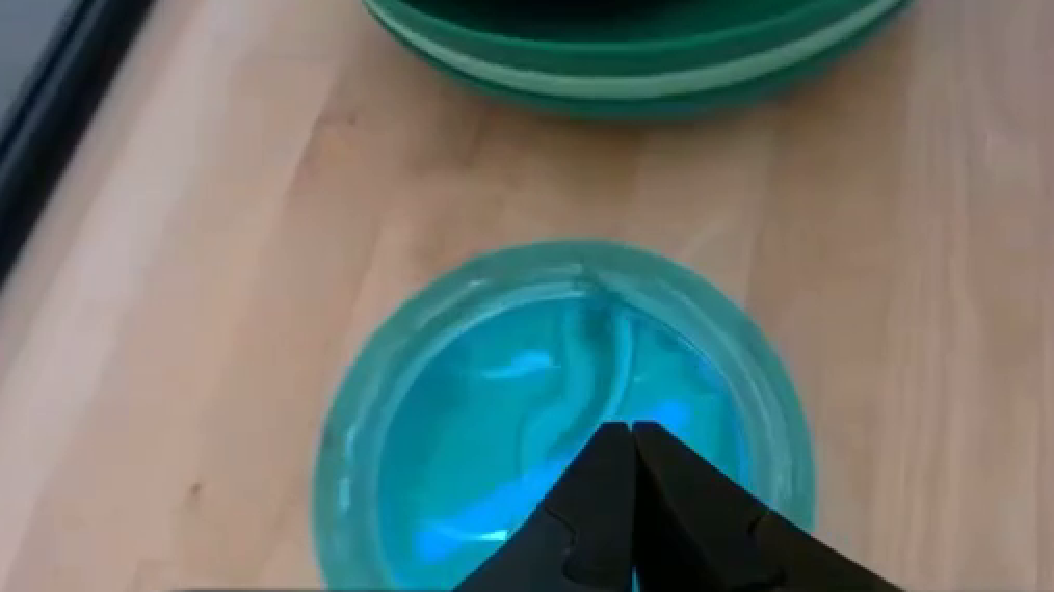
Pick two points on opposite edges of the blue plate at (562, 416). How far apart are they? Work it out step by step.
Real size ≈ 15.4 cm
Opposite edges: (320, 443), (784, 369)
Apparent size = √((784 − 320)² + (443 − 369)²) = 470 px
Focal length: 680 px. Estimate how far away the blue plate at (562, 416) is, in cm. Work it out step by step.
Distance = focal length × real size / apparent size = 680 × 15.4 / 470 = 22.3 cm
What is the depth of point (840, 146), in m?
0.241
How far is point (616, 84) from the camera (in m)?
0.210
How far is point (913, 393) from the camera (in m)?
0.208
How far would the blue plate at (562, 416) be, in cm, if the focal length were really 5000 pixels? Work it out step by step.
Distance = focal length × real size / apparent size = 5000 × 15.4 / 470 = 163.8 cm
